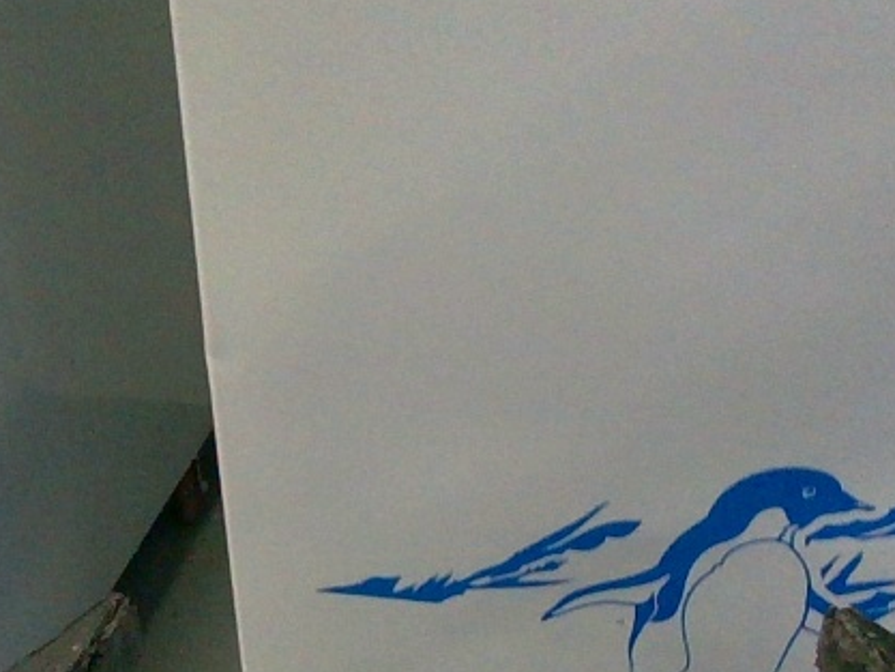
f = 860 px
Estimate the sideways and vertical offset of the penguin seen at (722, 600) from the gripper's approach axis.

105 mm to the right, 127 mm down

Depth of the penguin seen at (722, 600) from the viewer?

302 mm

